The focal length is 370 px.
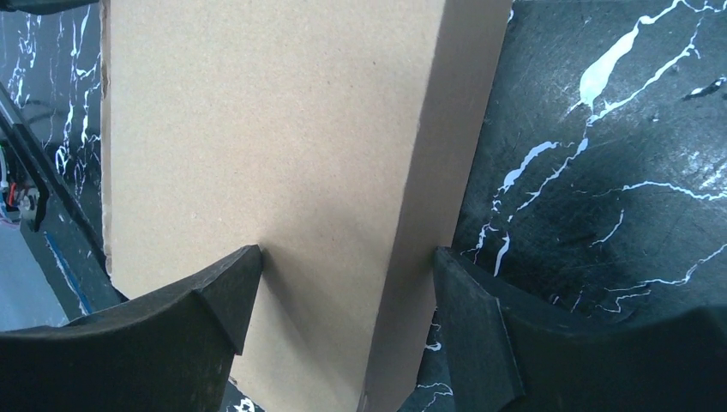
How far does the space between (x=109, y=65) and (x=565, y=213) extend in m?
0.230

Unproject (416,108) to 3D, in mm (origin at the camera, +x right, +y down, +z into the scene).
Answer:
(15, -29, 105)

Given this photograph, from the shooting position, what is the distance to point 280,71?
13.0 cm

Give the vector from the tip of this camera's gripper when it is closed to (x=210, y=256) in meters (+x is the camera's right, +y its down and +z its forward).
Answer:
(-0.062, 0.003, 0.019)

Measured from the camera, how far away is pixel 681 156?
121mm

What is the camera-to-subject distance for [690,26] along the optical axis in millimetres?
116

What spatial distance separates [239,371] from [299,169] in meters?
0.098

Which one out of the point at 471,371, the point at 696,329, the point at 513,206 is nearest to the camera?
the point at 696,329

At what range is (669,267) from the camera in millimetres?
126

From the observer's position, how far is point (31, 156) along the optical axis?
0.452 meters

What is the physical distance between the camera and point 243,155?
0.147 m

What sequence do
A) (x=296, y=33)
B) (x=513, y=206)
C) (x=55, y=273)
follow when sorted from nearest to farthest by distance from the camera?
(x=296, y=33), (x=513, y=206), (x=55, y=273)

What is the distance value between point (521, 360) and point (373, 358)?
0.226ft

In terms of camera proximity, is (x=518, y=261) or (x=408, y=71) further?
(x=518, y=261)

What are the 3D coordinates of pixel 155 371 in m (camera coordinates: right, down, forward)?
(-0.041, 0.032, 0.073)

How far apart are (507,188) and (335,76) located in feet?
0.272

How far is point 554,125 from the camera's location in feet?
0.458

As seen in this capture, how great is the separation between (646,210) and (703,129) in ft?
0.097

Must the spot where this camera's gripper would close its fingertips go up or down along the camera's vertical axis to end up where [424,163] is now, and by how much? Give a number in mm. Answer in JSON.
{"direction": "up", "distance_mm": 32}

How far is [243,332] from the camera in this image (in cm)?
12.8

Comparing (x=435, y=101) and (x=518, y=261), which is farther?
(x=518, y=261)

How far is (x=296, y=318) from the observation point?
5.56 inches

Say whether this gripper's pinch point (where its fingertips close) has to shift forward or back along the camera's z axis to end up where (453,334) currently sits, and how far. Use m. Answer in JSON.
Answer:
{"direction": "back", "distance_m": 0.030}

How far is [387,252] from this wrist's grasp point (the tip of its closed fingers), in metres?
0.036

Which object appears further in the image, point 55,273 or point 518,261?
point 55,273

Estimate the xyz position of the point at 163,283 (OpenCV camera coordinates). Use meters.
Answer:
(-0.106, 0.039, 0.195)

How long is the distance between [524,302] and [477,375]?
0.079 ft
